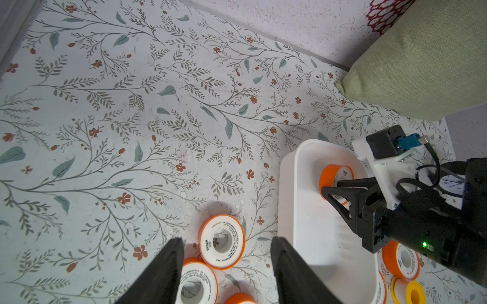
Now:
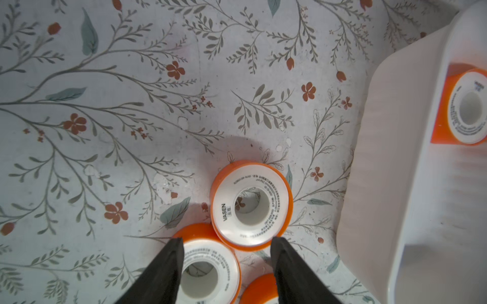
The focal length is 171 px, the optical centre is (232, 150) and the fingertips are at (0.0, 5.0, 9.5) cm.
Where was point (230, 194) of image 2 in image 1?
[210, 234]
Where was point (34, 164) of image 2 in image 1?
[97, 223]
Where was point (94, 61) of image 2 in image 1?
[139, 165]
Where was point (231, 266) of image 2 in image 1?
[211, 281]
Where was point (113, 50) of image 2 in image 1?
[149, 159]
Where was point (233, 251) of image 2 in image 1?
[212, 270]
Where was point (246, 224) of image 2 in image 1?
[219, 252]
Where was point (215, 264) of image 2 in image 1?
[202, 280]
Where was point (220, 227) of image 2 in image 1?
[204, 254]
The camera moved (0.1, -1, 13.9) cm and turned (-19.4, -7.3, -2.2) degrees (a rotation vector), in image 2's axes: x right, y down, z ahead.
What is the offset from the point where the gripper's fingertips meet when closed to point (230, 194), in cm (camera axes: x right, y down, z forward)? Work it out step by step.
In image 1: (210, 234)
Lens distortion: small, but non-square pixels can throw off triangulation
Depth by eye: about 13.6 cm
Right of the camera: about -0.2 cm
Down from the camera: about 3.3 cm
From the fingertips = (right, down, depth) - fingertips = (-0.2, 3.3, 13.6) - (0.0, 5.0, 9.5) = (-0.2, -1.7, 4.1) cm
Would closing now pinch that exact spot? no
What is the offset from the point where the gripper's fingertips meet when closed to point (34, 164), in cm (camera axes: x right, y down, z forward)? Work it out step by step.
In image 1: (97, 223)
Lens distortion: small
With the camera's turn undone = (97, 223) rotated by (19.4, 7.3, 2.2) degrees = (136, 154)
Parallax in x = 136 - 34 = 102 px
Pixels from centre = 136 - 232 = -96 px
Depth = (focal length * move right - pixels from centre * move ahead) / parallax = (171 * 0.1 - (-96) * 13.9) / 102 = (17.1 - (-1334.4)) / 102 = 1351.5 / 102 = 13.2 cm
Right of the camera = (x - centre x) * depth / focal length = (34 - 232) * 13.2 / 171 = -15.3 cm
Down from the camera = (y - centre y) * depth / focal length = (164 - 150) * 13.2 / 171 = 1.1 cm
From the fingertips = (right, down, depth) - fingertips = (-15.3, 1.1, 13.2) - (0.0, 5.0, 9.5) = (-15.3, -3.9, 3.7) cm
Would closing now pinch that exact spot? no
